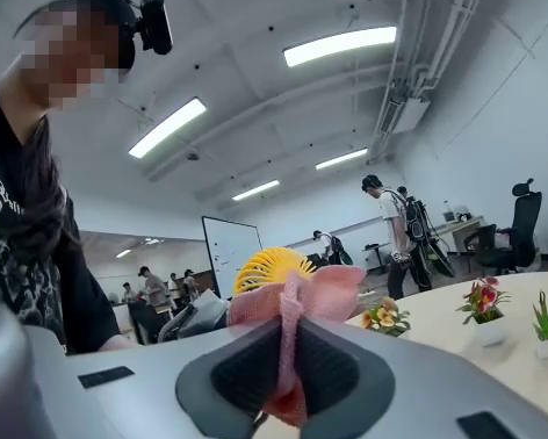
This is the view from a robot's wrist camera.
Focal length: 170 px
[request] Find the distance between point (209,165) and the camera. (Unit: feet) Leave out the unit.
[reply] 13.4
[request] What distance is point (170,223) from the camera at? (Unit: feet) Leave out the unit.
[reply] 13.2
[request] How far off is point (351,162) from point (358,121)? (Unit: feet) Leave out the unit.
[reply] 4.8
